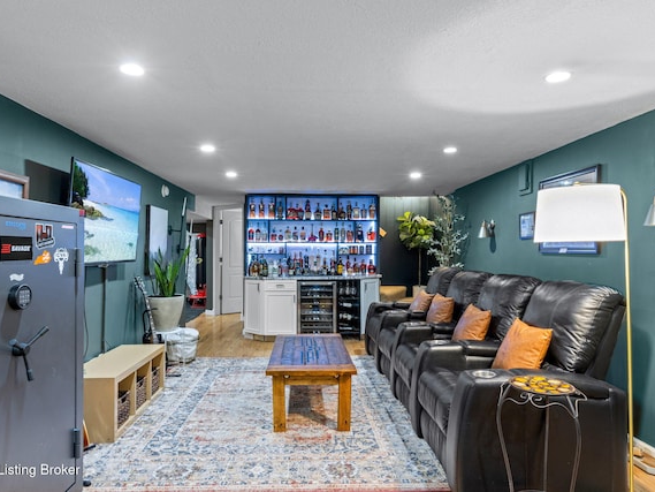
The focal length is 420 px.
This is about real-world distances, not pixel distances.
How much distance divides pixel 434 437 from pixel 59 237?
2.27m

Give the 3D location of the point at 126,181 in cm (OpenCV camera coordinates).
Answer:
(-186, -60, 380)

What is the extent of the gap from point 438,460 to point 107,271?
10.4 ft

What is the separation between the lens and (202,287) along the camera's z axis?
1161 centimetres

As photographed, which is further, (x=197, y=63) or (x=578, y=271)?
(x=578, y=271)

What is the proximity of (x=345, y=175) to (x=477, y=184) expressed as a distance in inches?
72.9

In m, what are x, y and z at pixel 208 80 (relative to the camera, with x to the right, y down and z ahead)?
(-0.63, -0.88, 2.21)

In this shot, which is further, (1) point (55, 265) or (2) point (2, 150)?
(2) point (2, 150)

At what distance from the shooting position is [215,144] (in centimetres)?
356

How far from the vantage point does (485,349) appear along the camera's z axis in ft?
9.72

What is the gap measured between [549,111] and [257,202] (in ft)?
15.3

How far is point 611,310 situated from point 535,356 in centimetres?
49

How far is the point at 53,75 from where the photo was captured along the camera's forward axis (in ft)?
7.00

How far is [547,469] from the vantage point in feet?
6.73

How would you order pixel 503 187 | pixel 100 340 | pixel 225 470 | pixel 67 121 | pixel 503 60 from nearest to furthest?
pixel 503 60, pixel 225 470, pixel 67 121, pixel 100 340, pixel 503 187

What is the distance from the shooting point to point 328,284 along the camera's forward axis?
241 inches

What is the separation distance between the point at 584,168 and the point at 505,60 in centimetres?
185

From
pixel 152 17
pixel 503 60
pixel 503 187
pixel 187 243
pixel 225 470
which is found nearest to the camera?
pixel 152 17

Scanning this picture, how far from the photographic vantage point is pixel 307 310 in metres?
6.12

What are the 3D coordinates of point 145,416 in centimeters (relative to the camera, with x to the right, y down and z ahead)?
(-142, 133, 321)

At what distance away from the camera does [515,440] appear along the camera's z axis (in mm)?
2069

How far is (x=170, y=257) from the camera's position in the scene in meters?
5.60

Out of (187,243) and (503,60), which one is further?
(187,243)
